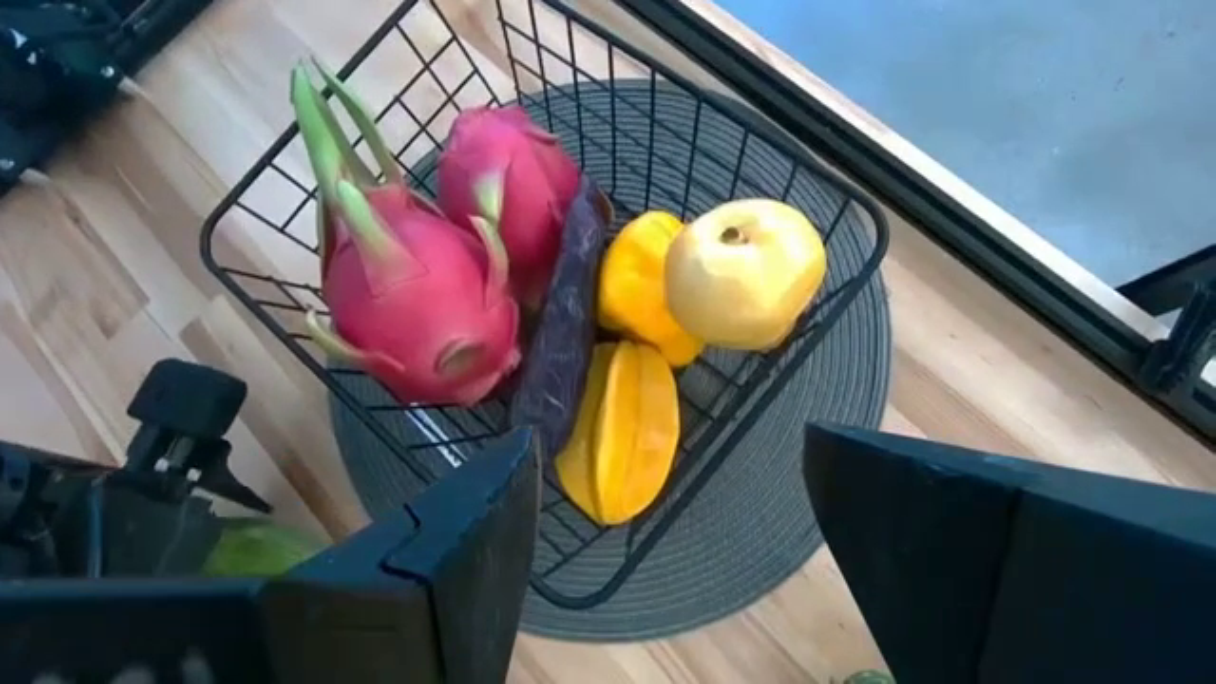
Would pulling the pink dragon fruit at (424,312) toward the yellow pear at (745,268) mean dragging it to the right in the image?
Yes.
If the yellow pear at (745,268) should be pushed toward the pink dragon fruit at (424,312), do the fingers go on its left or right side in the camera image?
Right.
